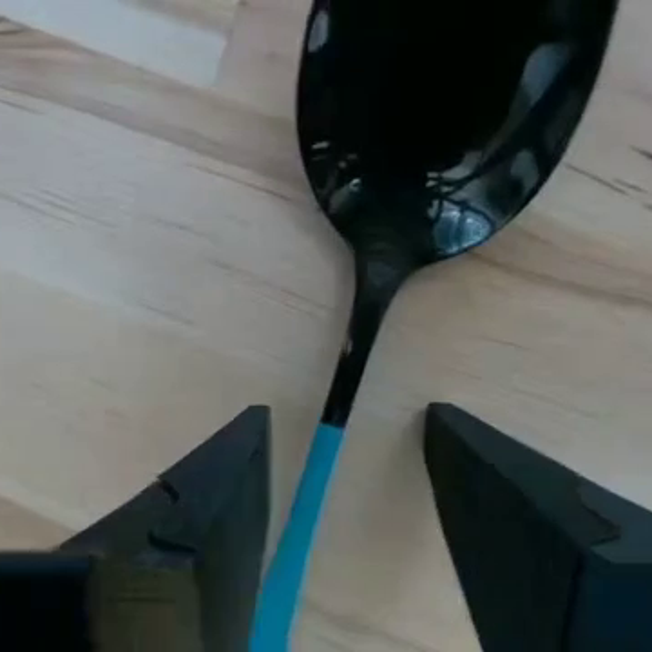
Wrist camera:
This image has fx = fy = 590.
Question: Would pushing the spoon at [446, 82] to the right, as seen from the camera, move it toward the teal handle at [274, 622]?
Answer: no

Question: To slide the spoon at [446, 82] until it touches the teal handle at [274, 622], which way, left or right, must the spoon at [446, 82] be pushed as seen in the image?
Answer: left

Question: In a y-up frame laid over the photo, is the y component of the offset vector from the spoon at [446, 82] toward the teal handle at [274, 622] positive or negative?
Answer: negative

